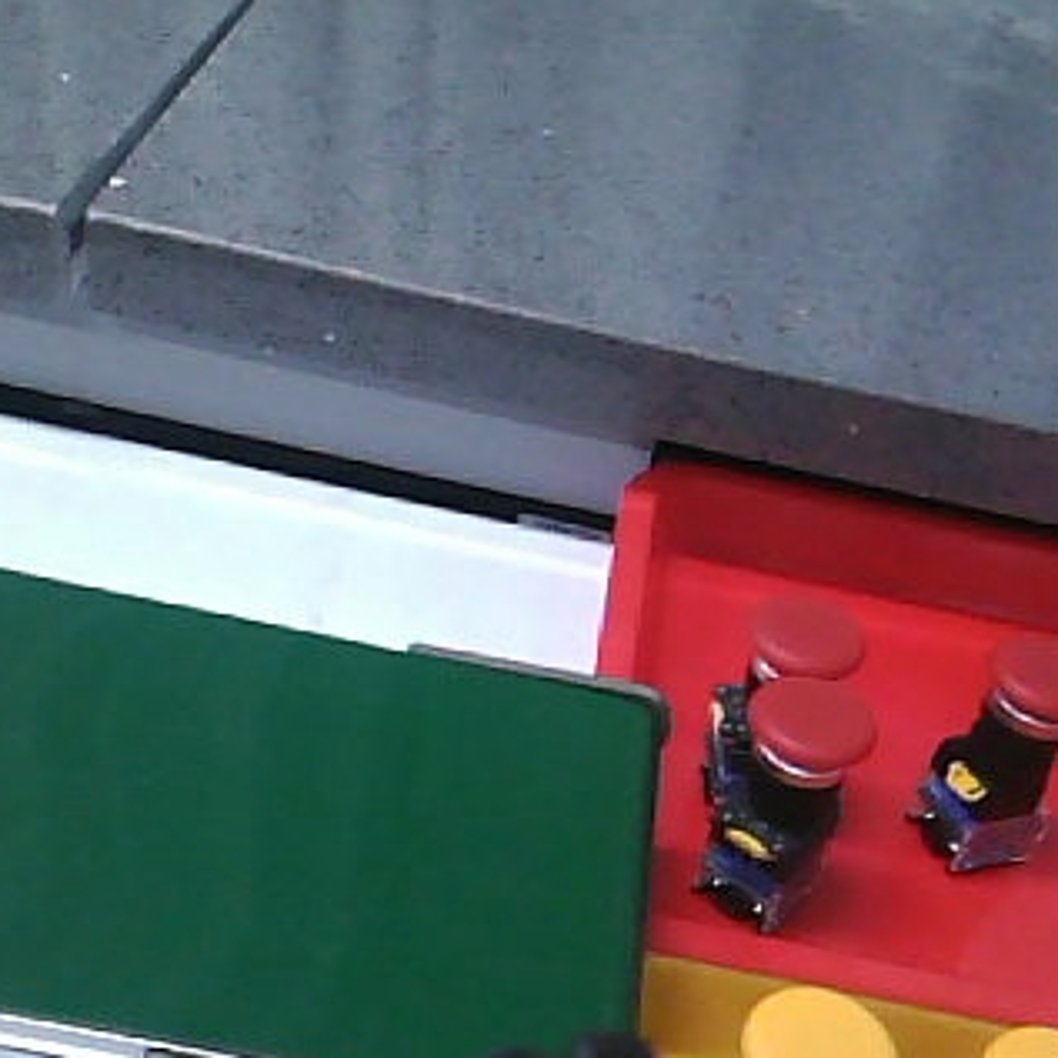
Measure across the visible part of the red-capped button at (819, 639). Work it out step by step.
Real span ≈ 3.5 cm
Endpoints: (752, 639), (862, 639)
Span in pixels = 862 - 752 = 110 px
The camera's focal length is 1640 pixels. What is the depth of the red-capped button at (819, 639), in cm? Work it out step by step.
Depth = focal length * real span / span in pixels = 1640 * 3.5 / 110 = 52.2 cm
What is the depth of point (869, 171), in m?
0.749
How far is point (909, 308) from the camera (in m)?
0.652
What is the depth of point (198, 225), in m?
0.596
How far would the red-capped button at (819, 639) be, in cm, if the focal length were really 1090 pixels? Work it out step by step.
Depth = focal length * real span / span in pixels = 1090 * 3.5 / 110 = 34.7 cm
